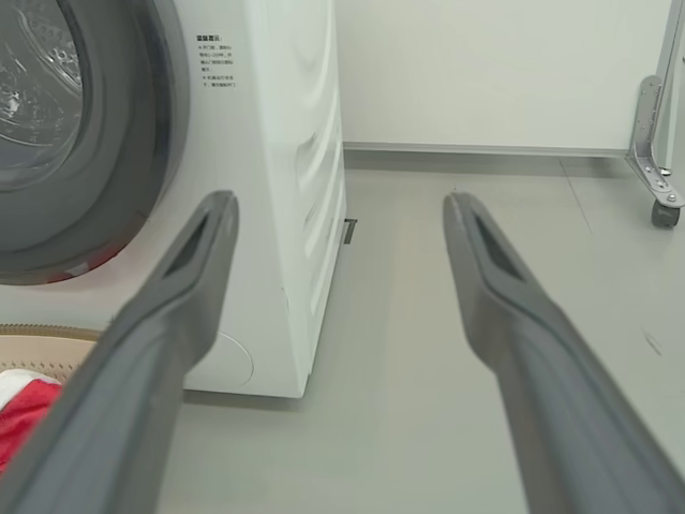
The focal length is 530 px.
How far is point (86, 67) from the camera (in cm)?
42.5
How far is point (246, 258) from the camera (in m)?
0.519
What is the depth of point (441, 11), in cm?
92.1
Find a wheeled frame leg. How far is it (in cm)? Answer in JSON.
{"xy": [669, 201], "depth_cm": 84.3}
